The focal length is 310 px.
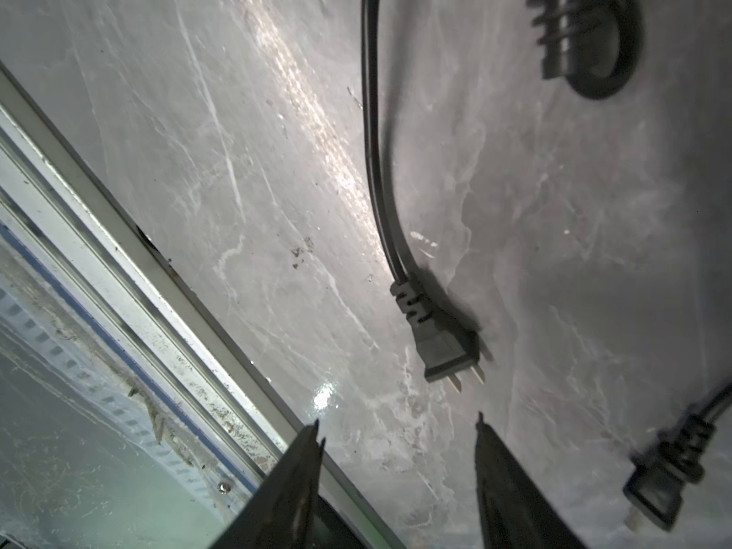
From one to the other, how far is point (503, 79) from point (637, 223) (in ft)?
0.215

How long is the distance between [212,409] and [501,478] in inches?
7.72

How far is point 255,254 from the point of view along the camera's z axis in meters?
0.149

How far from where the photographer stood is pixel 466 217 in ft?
0.377

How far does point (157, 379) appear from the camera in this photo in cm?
21.3

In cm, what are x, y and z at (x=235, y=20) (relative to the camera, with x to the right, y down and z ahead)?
(-4.4, -8.1, 10.7)

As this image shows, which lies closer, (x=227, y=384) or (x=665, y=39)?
(x=665, y=39)

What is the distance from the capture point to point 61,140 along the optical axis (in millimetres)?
149

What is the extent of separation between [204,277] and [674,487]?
0.766ft

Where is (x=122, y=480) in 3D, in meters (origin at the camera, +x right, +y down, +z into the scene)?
(-0.214, 0.170, 0.293)

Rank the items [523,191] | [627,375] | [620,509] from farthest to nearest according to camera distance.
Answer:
[620,509]
[627,375]
[523,191]

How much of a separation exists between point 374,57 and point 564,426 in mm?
172

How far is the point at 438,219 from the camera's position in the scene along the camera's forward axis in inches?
4.65

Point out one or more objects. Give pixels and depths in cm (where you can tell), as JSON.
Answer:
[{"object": "cord", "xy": [374, 142]}, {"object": "plug", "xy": [449, 342], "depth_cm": 12.8}]

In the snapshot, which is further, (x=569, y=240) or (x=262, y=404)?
(x=262, y=404)

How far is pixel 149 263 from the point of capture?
170mm

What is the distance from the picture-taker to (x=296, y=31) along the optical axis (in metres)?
0.103

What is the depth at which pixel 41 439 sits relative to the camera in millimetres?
297
